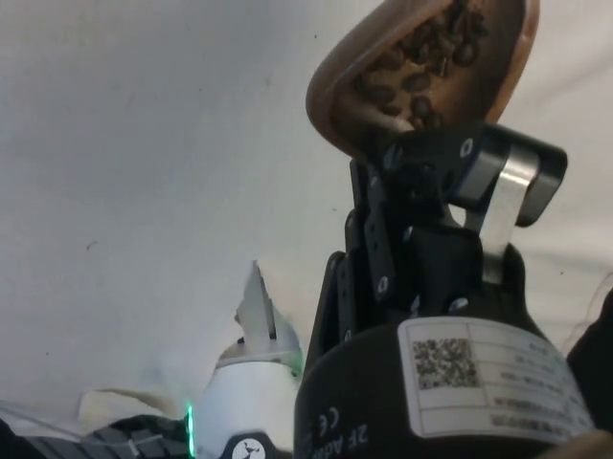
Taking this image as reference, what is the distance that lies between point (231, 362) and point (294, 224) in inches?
9.96

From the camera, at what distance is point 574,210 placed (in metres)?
0.585

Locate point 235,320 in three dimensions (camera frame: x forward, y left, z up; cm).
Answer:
(66.5, 8.3, -9.3)

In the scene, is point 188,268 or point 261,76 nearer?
point 261,76

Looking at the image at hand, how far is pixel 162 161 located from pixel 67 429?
1.758 ft

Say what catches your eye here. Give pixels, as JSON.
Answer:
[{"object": "coffee beans", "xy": [420, 58]}]

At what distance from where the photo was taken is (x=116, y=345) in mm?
685

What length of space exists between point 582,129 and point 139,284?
1.443 feet

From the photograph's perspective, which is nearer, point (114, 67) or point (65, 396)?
point (114, 67)

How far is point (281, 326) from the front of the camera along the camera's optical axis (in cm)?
70.3

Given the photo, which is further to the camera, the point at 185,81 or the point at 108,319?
the point at 108,319

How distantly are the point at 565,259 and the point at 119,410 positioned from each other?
596mm

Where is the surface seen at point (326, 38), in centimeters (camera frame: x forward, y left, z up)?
(40.0, -1.2, 13.8)

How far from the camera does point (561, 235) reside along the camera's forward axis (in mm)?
613

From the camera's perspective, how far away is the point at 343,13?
387mm

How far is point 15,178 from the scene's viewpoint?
0.467 meters

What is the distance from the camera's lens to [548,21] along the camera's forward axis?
41.0 centimetres

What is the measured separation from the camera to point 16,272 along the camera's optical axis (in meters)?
0.560
